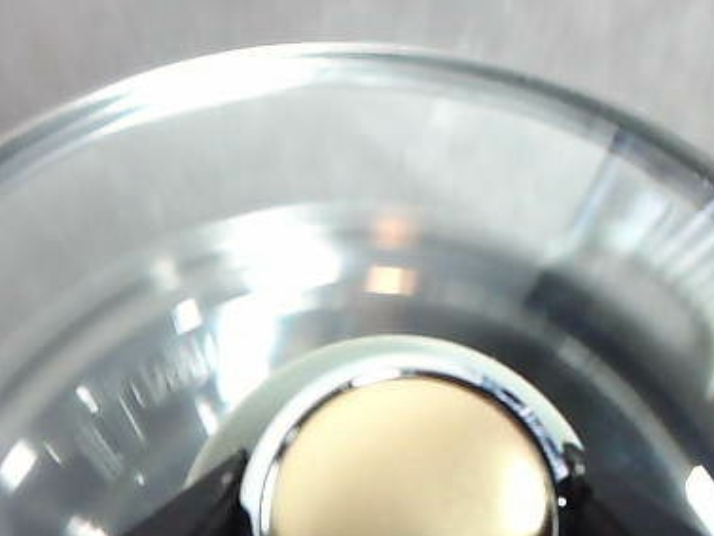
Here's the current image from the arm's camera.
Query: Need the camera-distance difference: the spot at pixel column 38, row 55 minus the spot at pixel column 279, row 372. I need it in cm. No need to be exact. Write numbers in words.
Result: Thirty-one centimetres
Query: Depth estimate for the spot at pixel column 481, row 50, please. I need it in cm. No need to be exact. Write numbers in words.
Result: Forty-seven centimetres
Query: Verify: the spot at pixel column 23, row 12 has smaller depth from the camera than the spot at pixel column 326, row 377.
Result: No
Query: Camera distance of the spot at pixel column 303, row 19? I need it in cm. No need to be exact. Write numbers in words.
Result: Forty-seven centimetres
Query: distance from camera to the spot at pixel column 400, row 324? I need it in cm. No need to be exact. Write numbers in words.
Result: Twenty-four centimetres
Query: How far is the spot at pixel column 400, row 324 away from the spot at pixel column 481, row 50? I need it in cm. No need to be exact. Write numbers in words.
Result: Twenty-seven centimetres
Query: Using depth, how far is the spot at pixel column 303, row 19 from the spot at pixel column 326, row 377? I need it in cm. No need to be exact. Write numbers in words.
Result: Thirty-eight centimetres
